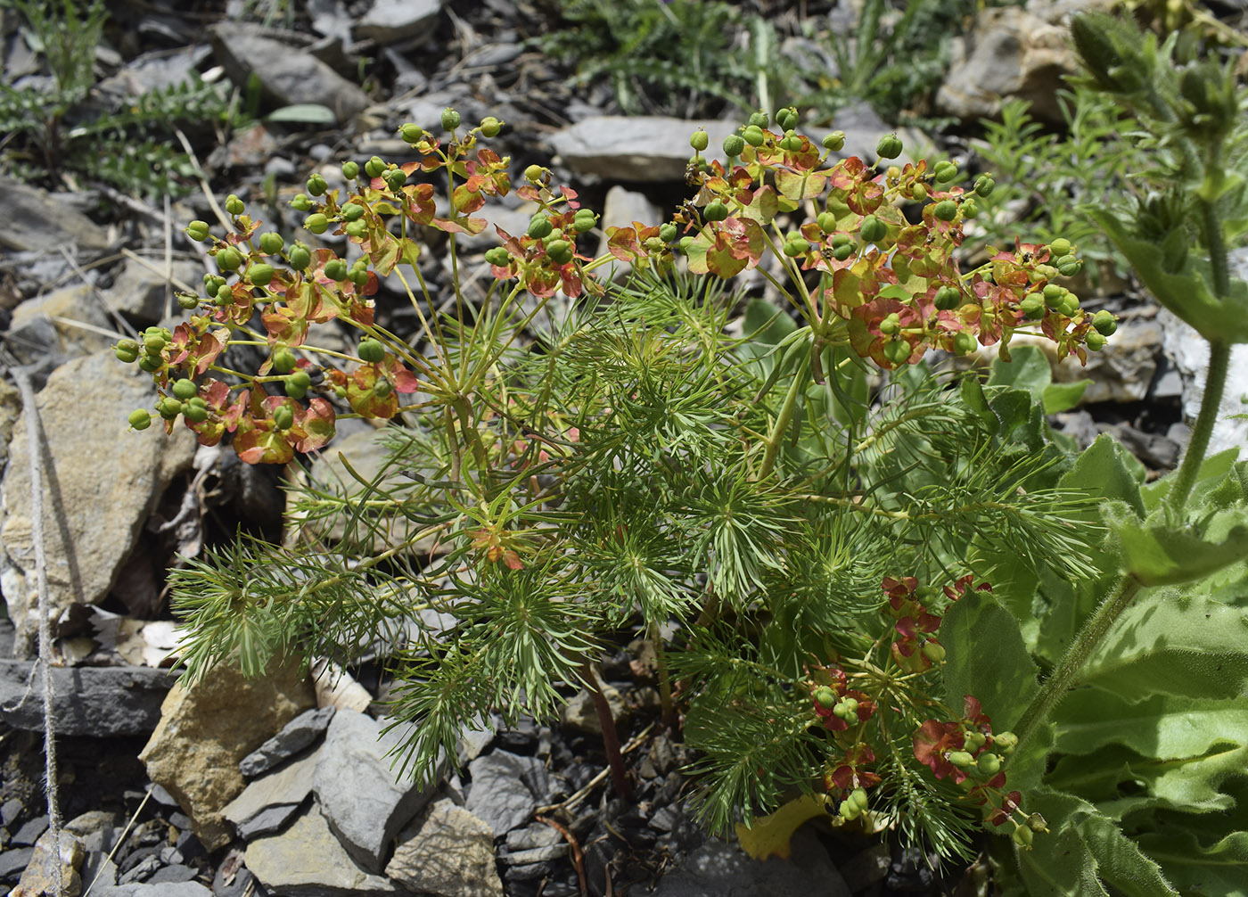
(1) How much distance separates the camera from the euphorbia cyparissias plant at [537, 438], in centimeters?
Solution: 21.3 centimeters
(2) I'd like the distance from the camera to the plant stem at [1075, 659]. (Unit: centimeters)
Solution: 20.8 centimeters
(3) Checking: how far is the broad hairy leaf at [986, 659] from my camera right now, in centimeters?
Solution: 21.6 centimeters
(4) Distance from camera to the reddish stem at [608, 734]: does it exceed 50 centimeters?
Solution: No
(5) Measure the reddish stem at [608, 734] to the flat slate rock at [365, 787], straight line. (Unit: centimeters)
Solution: 4.7 centimeters
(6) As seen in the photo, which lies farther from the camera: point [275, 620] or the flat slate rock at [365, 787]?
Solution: The flat slate rock at [365, 787]
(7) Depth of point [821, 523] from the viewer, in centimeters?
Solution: 22.4 centimeters
